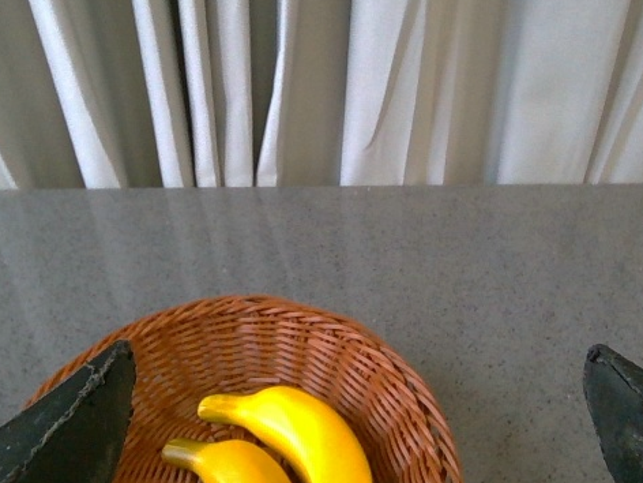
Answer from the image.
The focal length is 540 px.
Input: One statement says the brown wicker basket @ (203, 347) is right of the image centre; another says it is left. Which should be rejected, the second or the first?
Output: the first
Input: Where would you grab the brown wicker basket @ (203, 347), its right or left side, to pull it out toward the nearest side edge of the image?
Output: left
